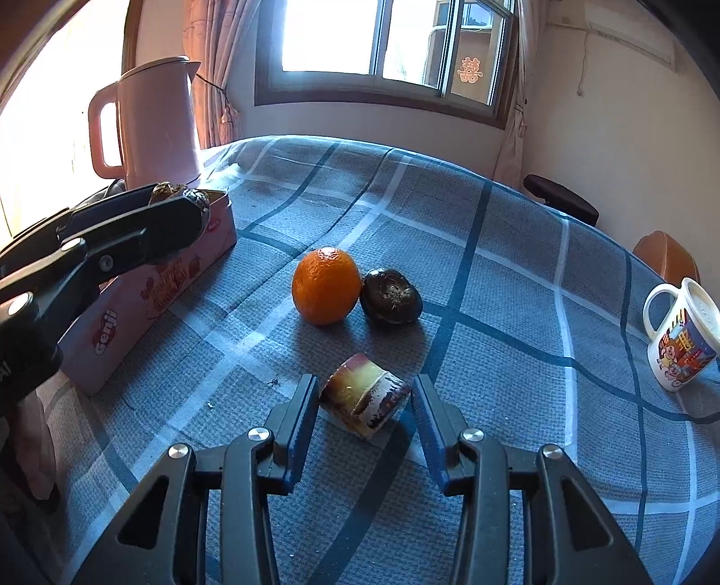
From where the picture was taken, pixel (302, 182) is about 313 mm away.
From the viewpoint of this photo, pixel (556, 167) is 1613 mm away.
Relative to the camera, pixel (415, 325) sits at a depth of 185 mm.
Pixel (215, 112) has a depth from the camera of 681 mm.
